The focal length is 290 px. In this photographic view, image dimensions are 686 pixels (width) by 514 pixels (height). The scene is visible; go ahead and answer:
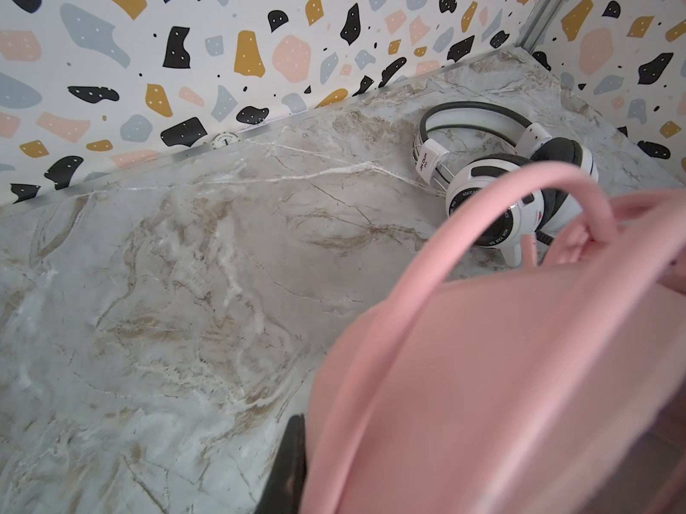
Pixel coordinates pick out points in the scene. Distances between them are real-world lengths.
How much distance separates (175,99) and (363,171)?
254 mm

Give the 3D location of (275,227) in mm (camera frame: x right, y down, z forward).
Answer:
(-85, -33, 348)

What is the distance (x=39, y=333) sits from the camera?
260mm

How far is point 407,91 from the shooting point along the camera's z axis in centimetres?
49.4

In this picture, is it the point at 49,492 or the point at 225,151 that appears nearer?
the point at 49,492

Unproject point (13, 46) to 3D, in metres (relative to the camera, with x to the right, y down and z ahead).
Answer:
(-0.297, -0.178, 0.246)

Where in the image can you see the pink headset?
(494, 378)

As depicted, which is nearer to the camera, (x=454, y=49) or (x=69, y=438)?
(x=69, y=438)

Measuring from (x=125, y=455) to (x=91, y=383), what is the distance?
72 mm

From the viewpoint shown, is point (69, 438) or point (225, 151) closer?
point (69, 438)

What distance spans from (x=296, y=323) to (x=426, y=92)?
1.368ft

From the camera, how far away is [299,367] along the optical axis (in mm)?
282

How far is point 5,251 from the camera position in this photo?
11.38 inches

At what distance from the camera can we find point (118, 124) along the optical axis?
13.36 inches

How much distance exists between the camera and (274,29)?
0.362 meters

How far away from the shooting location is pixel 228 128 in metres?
0.423

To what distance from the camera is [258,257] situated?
0.328 m

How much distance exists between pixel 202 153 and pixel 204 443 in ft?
1.064
